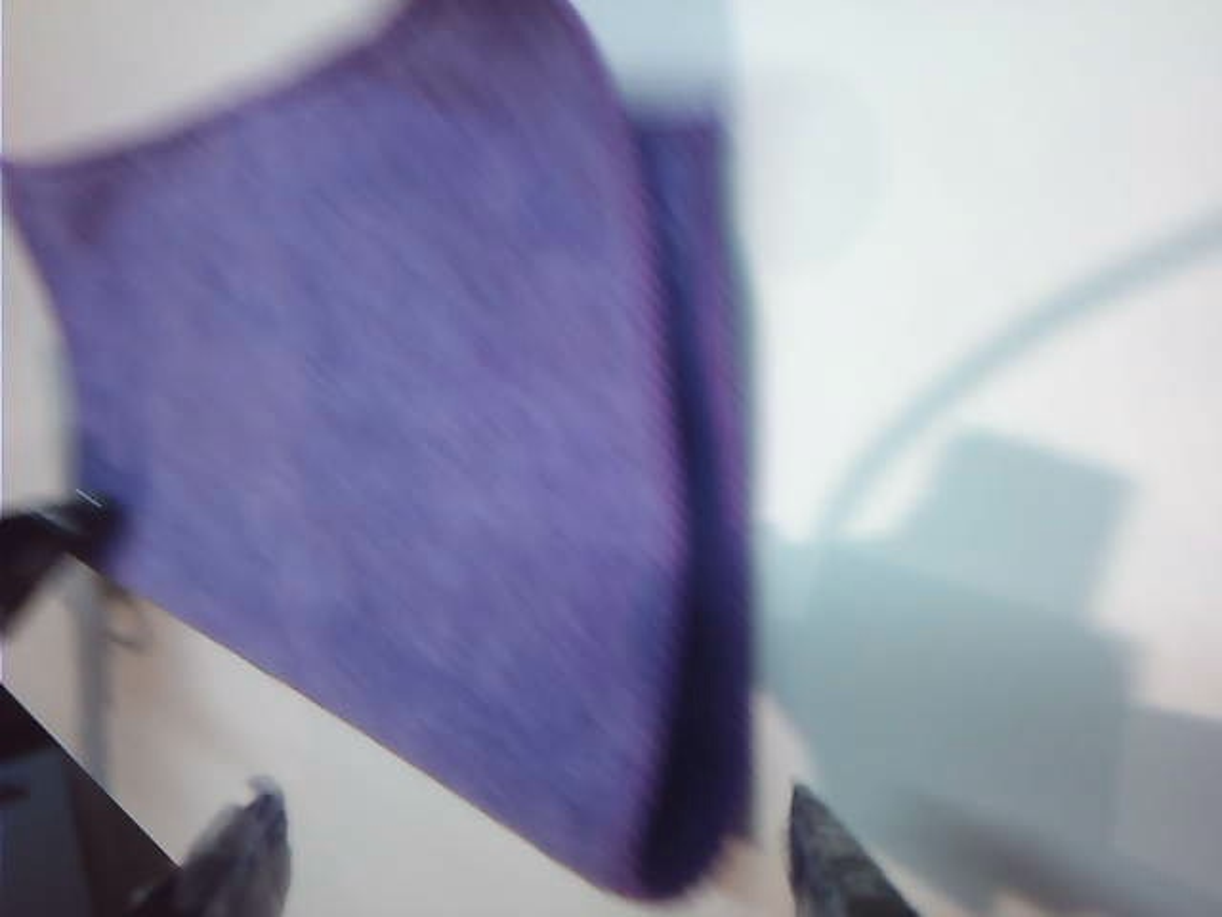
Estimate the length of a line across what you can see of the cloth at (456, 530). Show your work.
Actual span: about 18.2 cm
Opposite edges: (334, 58), (539, 848)
Span in the image = sqrt((539 - 334)^2 + (848 - 58)^2) = 816 px
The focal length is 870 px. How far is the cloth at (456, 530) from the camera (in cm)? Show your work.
Depth = focal length * actual span / span in the image = 870 * 18.2 / 816 = 19.4 cm
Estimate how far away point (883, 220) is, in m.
0.117
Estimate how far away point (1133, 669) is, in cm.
10.3
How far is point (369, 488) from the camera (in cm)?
21.5
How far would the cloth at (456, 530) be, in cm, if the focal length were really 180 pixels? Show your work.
Depth = focal length * actual span / span in the image = 180 * 18.2 / 816 = 4.0 cm
